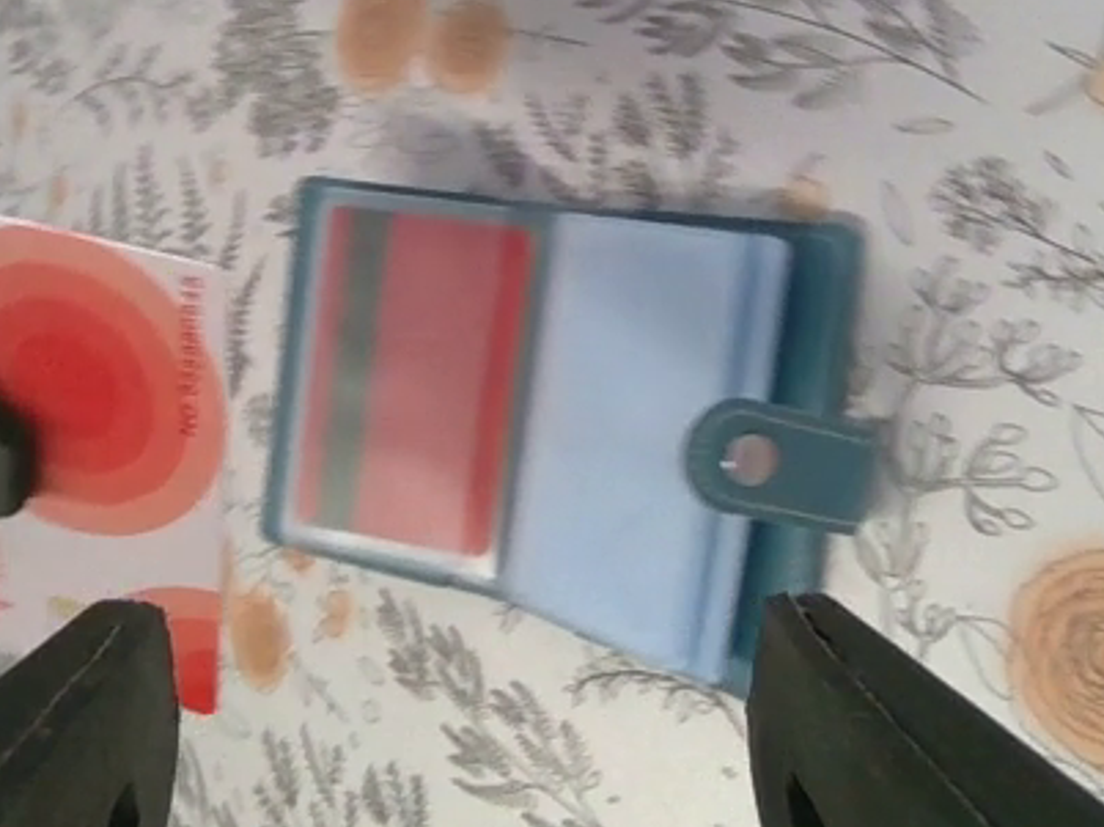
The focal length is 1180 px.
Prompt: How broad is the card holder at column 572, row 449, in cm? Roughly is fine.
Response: About 10 centimetres.

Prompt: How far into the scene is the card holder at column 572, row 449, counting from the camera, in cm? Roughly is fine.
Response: About 28 centimetres.

